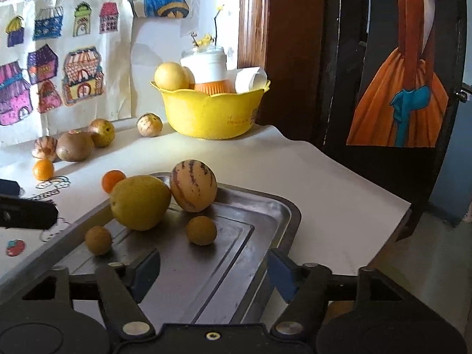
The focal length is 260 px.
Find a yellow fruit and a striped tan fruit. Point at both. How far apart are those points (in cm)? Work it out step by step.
Yellow fruit: pixel (139, 199), depth ≈ 23.7 cm
Striped tan fruit: pixel (192, 182), depth ≈ 26.2 cm
Difference across the image ≈ 5.0 cm
Depth difference = 26.2 − 23.7 = 2.5 cm
Straight-line distance = √(difference across the image² + depth difference²) = √(5.0² + 2.5²) = 5.6 cm
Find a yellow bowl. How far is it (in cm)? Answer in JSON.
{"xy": [195, 114], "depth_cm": 41.6}
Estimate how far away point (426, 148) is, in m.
0.832
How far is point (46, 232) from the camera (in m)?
0.251
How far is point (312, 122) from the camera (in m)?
0.674
